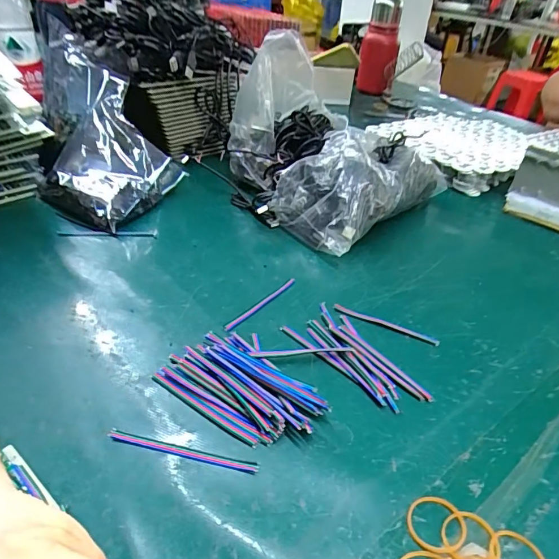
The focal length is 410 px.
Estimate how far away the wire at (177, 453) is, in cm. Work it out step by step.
Edges: (109, 435), (257, 469)
Real size ≈ 9.7 cm
Size in the image = √((257 - 109)² + (469 - 435)²) = 152 px
Distance = focal length · real size / size in the image = 410 · 9.7 / 152 = 26.2 cm
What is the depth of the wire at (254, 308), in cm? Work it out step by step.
Edges: (224, 331), (294, 279)
Real size ≈ 8.0 cm
Size in the image = √((294 - 224)² + (331 - 279)²) = 87 px
Distance = focal length · real size / size in the image = 410 · 8.0 / 87 = 37.7 cm
